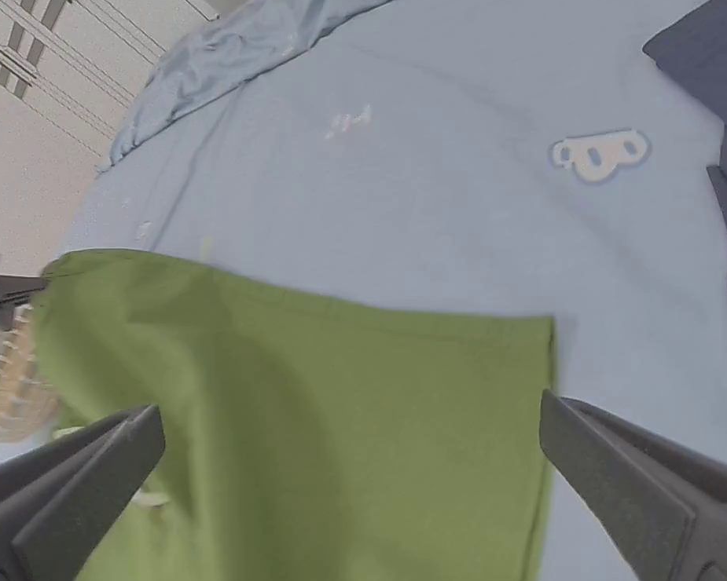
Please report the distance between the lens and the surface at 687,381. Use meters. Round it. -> around 0.14 meters
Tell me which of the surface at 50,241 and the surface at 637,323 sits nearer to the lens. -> the surface at 637,323
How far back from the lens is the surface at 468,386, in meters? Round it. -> around 0.19 meters
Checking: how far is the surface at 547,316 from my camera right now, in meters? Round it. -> around 0.18 meters
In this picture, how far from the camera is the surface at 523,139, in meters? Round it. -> around 0.23 meters
